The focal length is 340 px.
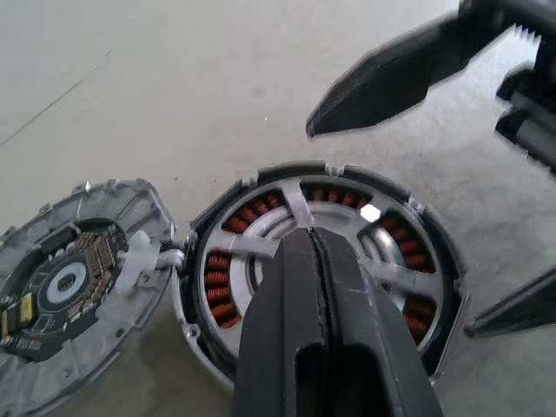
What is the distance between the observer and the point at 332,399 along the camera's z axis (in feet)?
0.20

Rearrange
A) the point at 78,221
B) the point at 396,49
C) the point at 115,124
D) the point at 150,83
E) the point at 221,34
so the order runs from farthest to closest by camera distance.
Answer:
the point at 221,34
the point at 150,83
the point at 115,124
the point at 78,221
the point at 396,49

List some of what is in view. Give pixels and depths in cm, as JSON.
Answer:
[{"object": "grey slotted metal lid", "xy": [78, 261], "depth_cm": 13.1}]

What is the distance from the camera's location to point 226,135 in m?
0.20

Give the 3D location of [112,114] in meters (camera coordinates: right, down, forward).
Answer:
(-0.103, -0.061, 0.213)

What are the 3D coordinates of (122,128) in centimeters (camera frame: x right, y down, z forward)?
(-9.3, -5.0, 20.4)

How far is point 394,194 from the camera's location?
13.5 centimetres

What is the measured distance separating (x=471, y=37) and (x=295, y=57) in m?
0.15

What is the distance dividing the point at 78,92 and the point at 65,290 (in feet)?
0.53

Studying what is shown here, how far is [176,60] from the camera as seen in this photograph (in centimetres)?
25.3

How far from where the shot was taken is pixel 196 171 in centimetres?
18.1

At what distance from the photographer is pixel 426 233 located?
0.405 ft

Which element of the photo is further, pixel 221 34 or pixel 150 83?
pixel 221 34

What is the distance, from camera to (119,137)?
19.8cm

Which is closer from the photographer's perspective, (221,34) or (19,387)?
(19,387)

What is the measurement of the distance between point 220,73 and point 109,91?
0.245ft

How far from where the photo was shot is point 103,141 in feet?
0.65

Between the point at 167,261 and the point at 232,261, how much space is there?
22 mm
